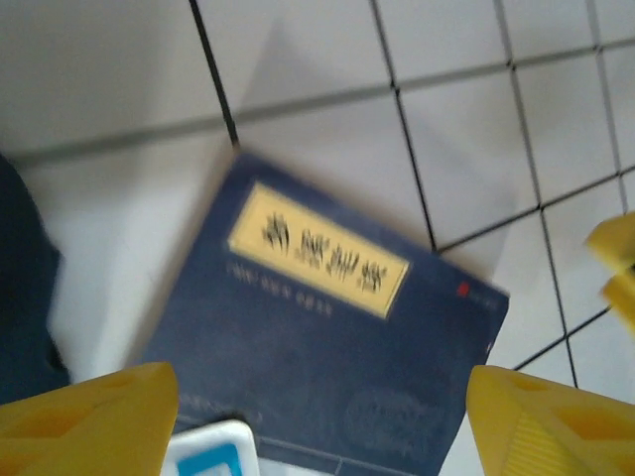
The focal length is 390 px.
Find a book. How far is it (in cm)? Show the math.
Position in the image: (314, 326)
Opposite edges: (269, 457), (376, 223)
Size in pixels = √((376 − 269)² + (457 − 223)²) = 257 px
Physical size ≈ 12.7 cm
Depth = focal length × physical size / size in pixels = 390 × 12.7 / 257 = 19.3 cm
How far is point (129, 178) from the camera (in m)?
0.168
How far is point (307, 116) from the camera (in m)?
0.202
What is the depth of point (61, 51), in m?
0.157
